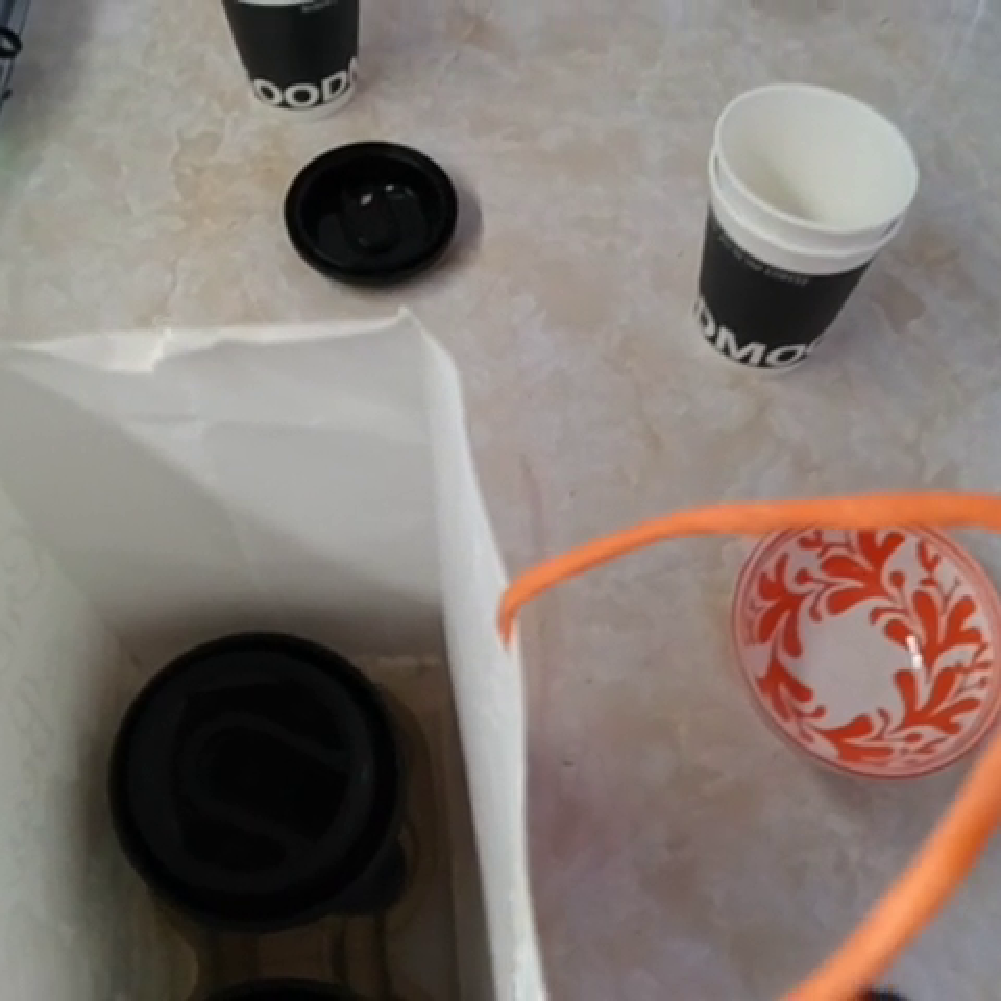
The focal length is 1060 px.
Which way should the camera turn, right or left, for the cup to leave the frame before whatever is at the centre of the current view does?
Left
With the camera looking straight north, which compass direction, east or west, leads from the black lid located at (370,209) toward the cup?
East
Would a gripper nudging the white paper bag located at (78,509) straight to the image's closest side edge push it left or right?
Left
